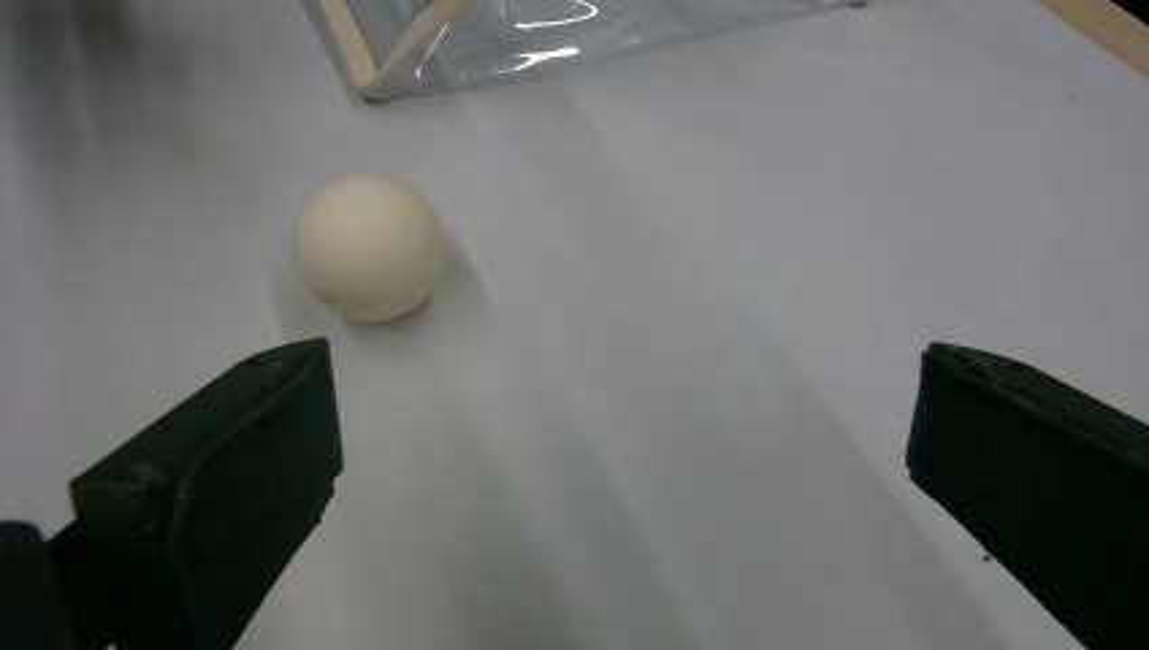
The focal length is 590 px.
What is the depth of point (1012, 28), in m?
0.287
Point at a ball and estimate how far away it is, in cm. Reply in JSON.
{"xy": [369, 247], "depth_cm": 14.4}
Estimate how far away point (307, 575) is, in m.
0.136
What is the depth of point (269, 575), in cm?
6.7
